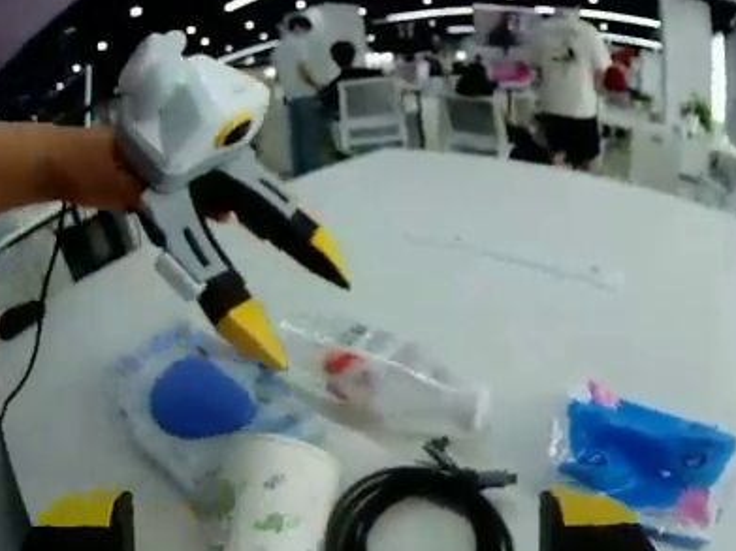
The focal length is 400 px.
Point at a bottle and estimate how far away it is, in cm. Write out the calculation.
Location: (368, 369)
Endpoints: (363, 416), (398, 337)
Size in pixels = sqrt((398 - 363)^2 + (416 - 337)^2) = 86 px
Physical size: about 6.2 cm
Depth = focal length * physical size / size in pixels = 400 * 6.2 / 86 = 28.8 cm
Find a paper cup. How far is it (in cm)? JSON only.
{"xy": [283, 480], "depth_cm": 18.6}
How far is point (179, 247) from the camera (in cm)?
21.2
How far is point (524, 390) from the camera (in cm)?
29.1
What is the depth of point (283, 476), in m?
0.187
